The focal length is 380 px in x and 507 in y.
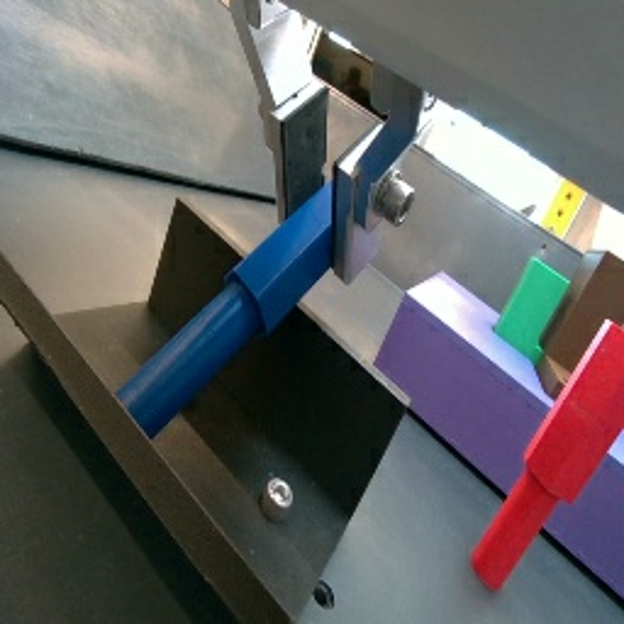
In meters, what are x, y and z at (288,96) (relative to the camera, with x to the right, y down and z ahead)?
(-0.006, -0.056, 0.131)

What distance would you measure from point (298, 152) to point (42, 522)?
11.5 centimetres

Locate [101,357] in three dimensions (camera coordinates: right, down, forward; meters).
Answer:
(-0.076, 0.013, 0.140)

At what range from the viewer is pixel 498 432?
0.772ft

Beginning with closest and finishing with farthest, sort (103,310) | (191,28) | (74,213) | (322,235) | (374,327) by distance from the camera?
(322,235), (103,310), (74,213), (374,327), (191,28)

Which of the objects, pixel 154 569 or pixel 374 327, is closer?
pixel 154 569

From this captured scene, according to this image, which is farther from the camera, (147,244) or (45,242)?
(147,244)

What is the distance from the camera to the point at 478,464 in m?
0.242

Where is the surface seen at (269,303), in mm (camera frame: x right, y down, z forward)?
(-12, -2, 124)

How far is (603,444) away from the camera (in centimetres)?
14.6

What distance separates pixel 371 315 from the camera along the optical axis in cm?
38.5

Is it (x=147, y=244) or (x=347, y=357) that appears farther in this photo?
(x=147, y=244)

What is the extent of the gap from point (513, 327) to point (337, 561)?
24.7cm

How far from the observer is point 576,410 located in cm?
14.9

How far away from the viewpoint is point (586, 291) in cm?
27.8

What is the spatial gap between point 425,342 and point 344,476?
0.127 meters

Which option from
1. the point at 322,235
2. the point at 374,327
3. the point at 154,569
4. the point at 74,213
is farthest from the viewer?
the point at 374,327

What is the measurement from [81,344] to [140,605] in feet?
0.251

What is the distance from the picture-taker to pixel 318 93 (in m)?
0.134

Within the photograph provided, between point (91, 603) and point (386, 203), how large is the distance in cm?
11.1

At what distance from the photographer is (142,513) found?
11.2 cm

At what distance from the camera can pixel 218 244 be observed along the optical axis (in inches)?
6.40

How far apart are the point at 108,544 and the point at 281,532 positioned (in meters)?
0.052
